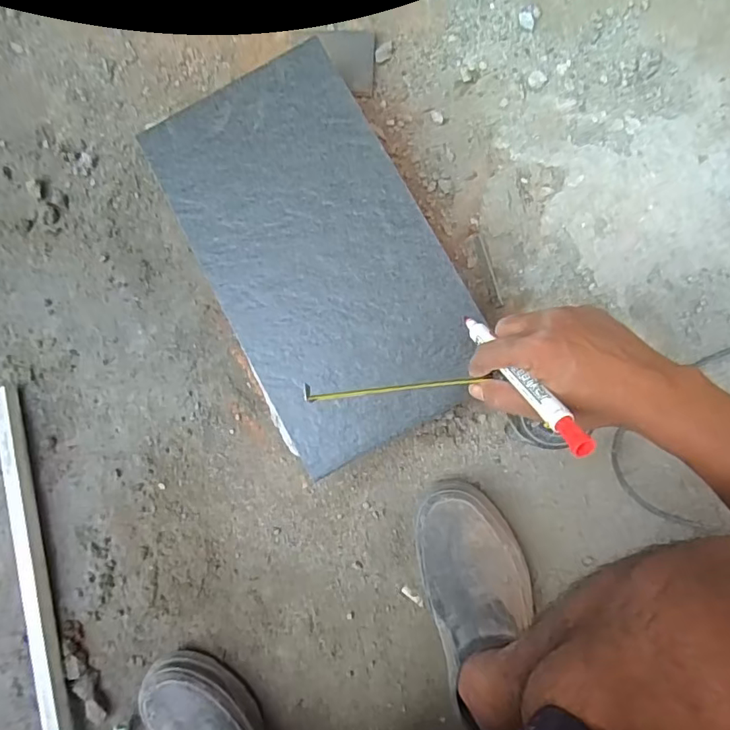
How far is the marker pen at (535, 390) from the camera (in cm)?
37.2
